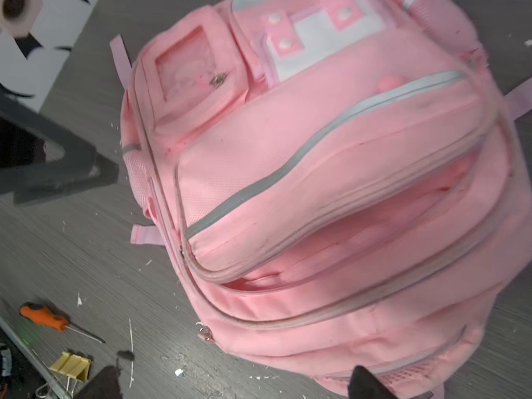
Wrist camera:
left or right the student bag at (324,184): right
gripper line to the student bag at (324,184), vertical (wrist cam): 3.4 cm up
